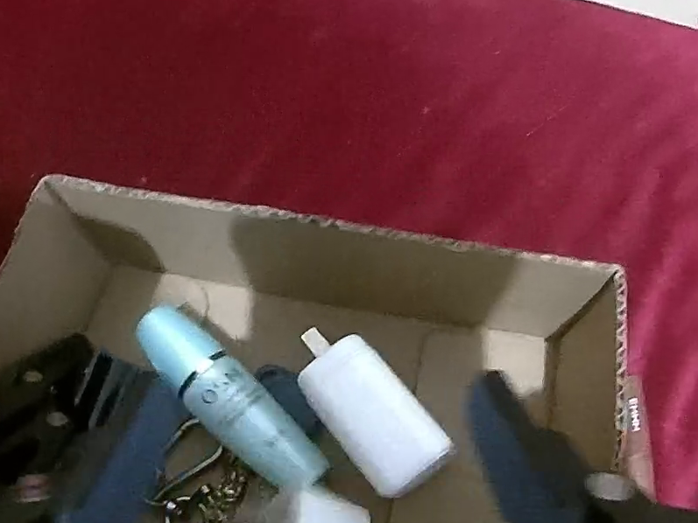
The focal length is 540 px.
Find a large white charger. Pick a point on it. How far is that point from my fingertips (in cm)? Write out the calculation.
Where the fingertips would meet: pixel (329, 387), depth ≈ 12.9 cm
Large white charger: pixel (378, 420), depth ≈ 15.7 cm
Forward = object depth - fingertip depth = 15.7 - 12.9 = 2.8 cm
Right of the fingertips ≈ 1.5 cm
Down from the fingertips ≈ 1.9 cm
Distance = sqrt(forward^2 + right^2 + down^2) = sqrt(2.8^2 + 1.5^2 + 1.9^2) = 3.7 cm
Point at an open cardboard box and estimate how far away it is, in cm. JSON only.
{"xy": [334, 264], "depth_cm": 18.7}
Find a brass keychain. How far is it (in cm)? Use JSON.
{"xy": [203, 498], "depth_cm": 18.3}
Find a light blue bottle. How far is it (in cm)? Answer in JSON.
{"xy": [229, 393], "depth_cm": 18.0}
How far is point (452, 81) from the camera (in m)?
0.271
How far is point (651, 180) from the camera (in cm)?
23.4
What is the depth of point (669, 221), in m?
0.223
